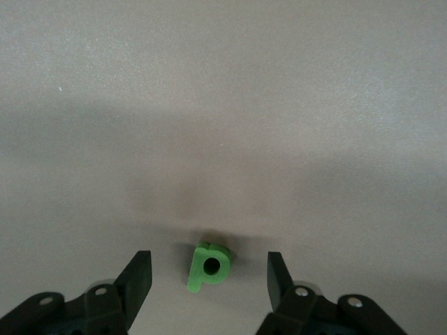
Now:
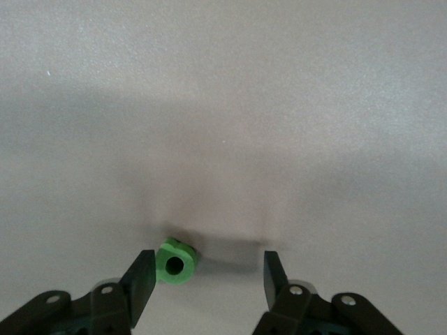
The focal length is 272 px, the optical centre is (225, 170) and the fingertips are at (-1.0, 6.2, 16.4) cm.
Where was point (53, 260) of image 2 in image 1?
[68, 261]
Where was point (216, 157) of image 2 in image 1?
[215, 159]
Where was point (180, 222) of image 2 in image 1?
[184, 221]
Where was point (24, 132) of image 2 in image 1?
[40, 143]
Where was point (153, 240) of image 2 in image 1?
[159, 239]
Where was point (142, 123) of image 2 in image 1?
[146, 131]
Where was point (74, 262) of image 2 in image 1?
[88, 262]
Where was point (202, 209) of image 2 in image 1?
[204, 208]
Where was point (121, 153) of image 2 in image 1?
[128, 158]
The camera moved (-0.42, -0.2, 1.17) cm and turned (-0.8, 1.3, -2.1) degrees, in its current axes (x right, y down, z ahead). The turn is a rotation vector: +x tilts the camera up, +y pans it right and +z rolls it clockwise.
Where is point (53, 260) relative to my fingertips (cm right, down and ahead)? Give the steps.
Match in image 1: (68, 261)
Lens distortion: small
Without the rotation = (68, 261) rotated by (0.8, -1.3, 2.1) degrees = (57, 252)
Shift in y = 252 − 260 = -8 px, too small to triangulate
Depth by eye ≈ 16.6 cm
Right of the camera ≈ -10.7 cm
Down from the camera ≈ 5.6 cm
From the fingertips = (right, down, depth) − fingertips = (-10.7, 5.6, 16.6) − (-1.0, 6.2, 16.4) = (-9.7, -0.6, 0.2) cm
Would closing now pinch that exact spot? no
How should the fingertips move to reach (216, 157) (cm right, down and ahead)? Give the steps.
Match in image 1: (215, 159)
Lens distortion: small
Without the rotation = (215, 159) rotated by (0.8, -1.3, 2.1) degrees = (209, 155)
Shift in x = 209 − 216 = -7 px, too small to triangulate
Depth by eye ≈ 15.0 cm
Right of the camera = (x − centre x) × depth ÷ focal length = (216 − 225) × 15.0 ÷ 272 = -0.5 cm
Down from the camera = (y − centre y) × depth ÷ focal length = (157 − 170) × 15.0 ÷ 272 = -0.7 cm
From the fingertips = (right, down, depth) − fingertips = (-0.5, -0.7, 15.0) − (-1.0, 6.2, 16.4) = (0.5, -6.9, -1.4) cm
Would closing now pinch that exact spot? no
